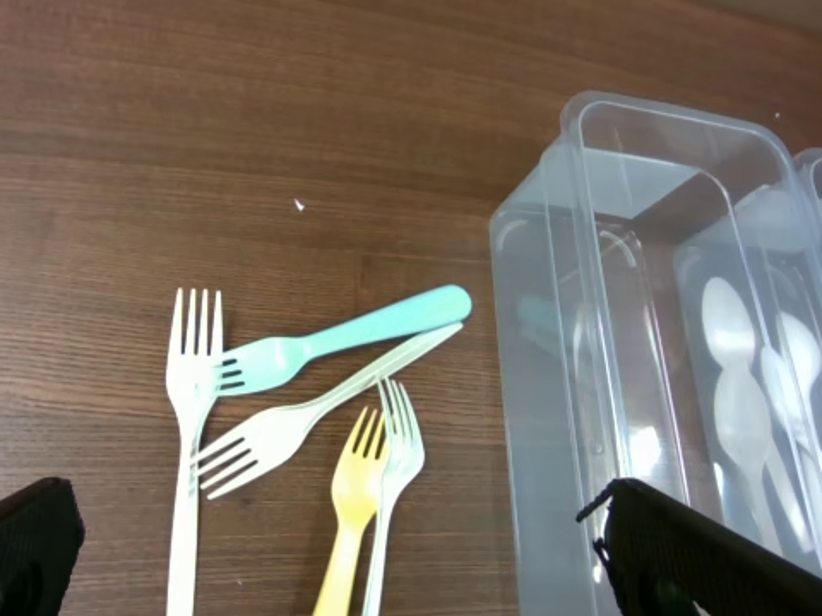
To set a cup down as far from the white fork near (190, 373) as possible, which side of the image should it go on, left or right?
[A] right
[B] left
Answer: A
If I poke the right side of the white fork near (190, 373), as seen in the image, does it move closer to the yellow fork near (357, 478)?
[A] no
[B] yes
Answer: A
